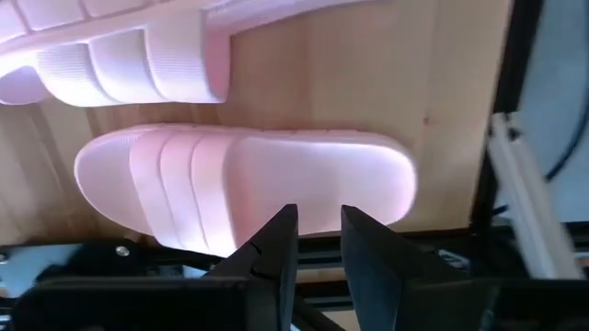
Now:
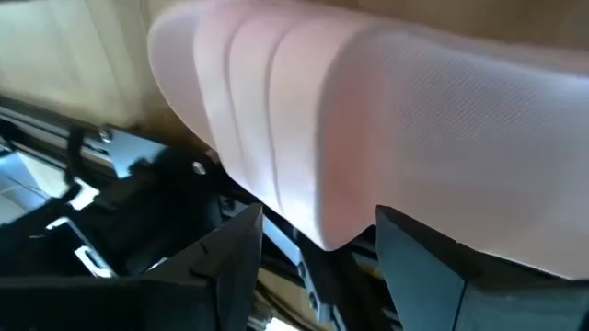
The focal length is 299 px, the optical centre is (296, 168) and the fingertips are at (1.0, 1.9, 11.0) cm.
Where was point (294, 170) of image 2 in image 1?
[213, 218]
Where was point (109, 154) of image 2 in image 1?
[3, 278]
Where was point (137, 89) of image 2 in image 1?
[33, 206]
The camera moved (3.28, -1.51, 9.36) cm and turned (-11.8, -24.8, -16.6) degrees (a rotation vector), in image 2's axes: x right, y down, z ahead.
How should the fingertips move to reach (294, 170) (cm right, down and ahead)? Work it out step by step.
Same point in image 1: (213, 218)
Lens distortion: small
Without the rotation = (213, 218) rotated by (11.8, 24.8, 16.6) degrees = (342, 149)
Parallax in x = 342 - 294 = 48 px
Pixels from centre = 342 - 296 = 46 px
Depth = (focal length * move right - pixels from centre * move ahead) / parallax = (299 * 3.28 - 46 * 9.36) / 48 = (980.72 - 430.56) / 48 = 550.16 / 48 = 11.5 cm
Right of the camera = (x - centre x) * depth / focal length = (294 - 296) * 11.5 / 299 = -0.1 cm
Down from the camera = (y - centre y) * depth / focal length = (170 - 168) * 11.5 / 299 = 0.1 cm
Offset = (right, down, depth) - fingertips = (-0.1, 0.1, 11.5) - (1.0, 1.9, 11.0) = (-1.1, -1.8, 0.5) cm
Would the fingertips close on that exact spot? maybe
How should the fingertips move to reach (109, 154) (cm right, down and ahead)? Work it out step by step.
Same point in image 1: (3, 278)
Lens distortion: small
Without the rotation = (3, 278) rotated by (11.8, 24.8, 16.6) degrees = (187, 146)
Parallax in x = 187 - 109 = 78 px
Pixels from centre = 187 - 296 = -109 px
Depth = (focal length * move right - pixels from centre * move ahead) / parallax = (299 * 3.28 - (-109) * 9.36) / 78 = (980.72 - (-1020.24)) / 78 = 2000.96 / 78 = 25.7 cm
Right of the camera ≈ -16.3 cm
Down from the camera ≈ -1.2 cm
Offset = (right, down, depth) - fingertips = (-16.3, -1.2, 25.7) - (1.0, 1.9, 11.0) = (-17.3, -3.1, 14.7) cm
Would the fingertips close on that exact spot? no
